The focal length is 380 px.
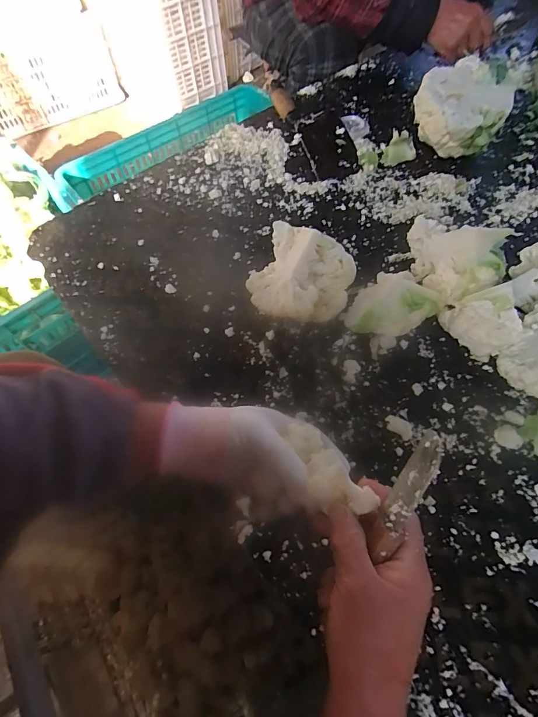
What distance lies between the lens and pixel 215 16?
1.258m

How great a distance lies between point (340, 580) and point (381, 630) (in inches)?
1.31

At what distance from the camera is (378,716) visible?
0.203m

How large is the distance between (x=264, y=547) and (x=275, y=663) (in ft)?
1.114

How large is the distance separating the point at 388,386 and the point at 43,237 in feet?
1.793

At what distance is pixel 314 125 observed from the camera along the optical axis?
669mm

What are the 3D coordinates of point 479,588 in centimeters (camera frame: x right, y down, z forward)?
(18.6, 20.3, 33.9)

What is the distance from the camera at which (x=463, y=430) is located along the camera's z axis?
1.318ft

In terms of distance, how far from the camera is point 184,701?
21.90 inches

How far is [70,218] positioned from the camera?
61.0cm

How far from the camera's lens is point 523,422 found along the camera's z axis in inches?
15.62

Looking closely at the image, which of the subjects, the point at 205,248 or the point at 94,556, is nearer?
the point at 205,248

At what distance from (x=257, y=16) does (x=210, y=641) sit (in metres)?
1.298

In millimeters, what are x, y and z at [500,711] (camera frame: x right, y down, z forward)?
(183, 279, 303)

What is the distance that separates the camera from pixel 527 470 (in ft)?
1.244

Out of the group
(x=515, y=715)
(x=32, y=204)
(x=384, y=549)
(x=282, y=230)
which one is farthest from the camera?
(x=32, y=204)

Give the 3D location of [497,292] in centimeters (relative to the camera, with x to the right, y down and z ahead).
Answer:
(23.0, -6.6, 38.6)

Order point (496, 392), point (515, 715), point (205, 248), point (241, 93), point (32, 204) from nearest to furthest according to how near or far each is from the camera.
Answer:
point (515, 715), point (496, 392), point (205, 248), point (32, 204), point (241, 93)

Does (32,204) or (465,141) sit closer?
(465,141)

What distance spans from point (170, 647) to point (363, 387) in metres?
0.507

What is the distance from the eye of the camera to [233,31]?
1125mm

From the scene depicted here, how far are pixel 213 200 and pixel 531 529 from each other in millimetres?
580

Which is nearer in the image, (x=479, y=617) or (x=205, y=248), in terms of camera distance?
(x=479, y=617)
